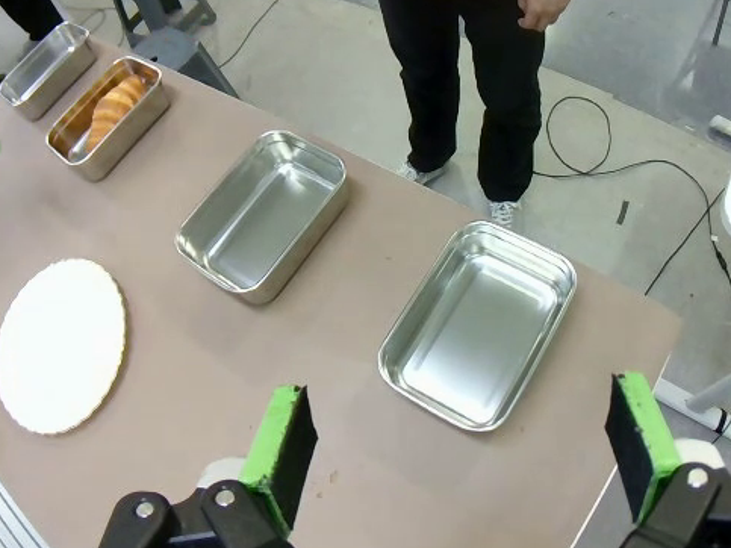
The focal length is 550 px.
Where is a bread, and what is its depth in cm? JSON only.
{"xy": [123, 96], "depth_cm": 68.9}
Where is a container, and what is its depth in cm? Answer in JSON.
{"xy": [463, 351], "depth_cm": 53.4}
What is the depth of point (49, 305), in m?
0.575
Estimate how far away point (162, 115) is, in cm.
71.7
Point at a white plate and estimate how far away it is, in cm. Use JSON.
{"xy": [62, 329], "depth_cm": 55.9}
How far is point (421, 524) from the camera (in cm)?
45.5
